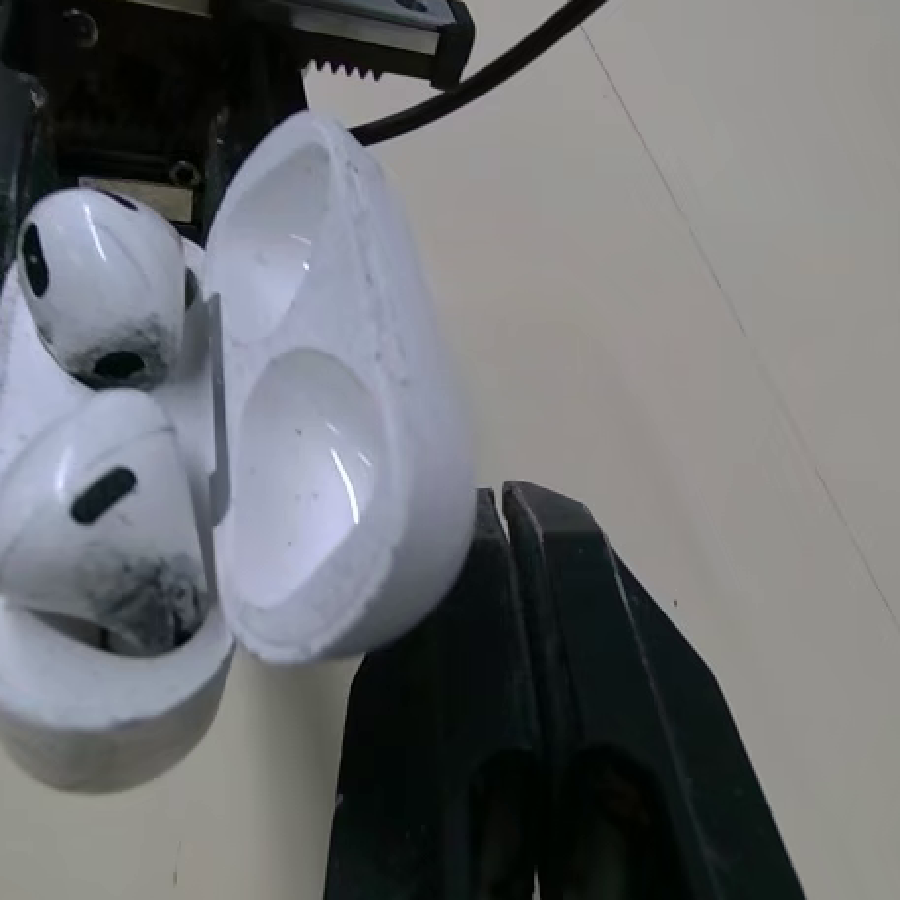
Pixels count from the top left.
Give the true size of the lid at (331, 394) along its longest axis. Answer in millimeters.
About 44 millimeters.

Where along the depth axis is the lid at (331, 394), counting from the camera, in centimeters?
About 6.0 centimeters.

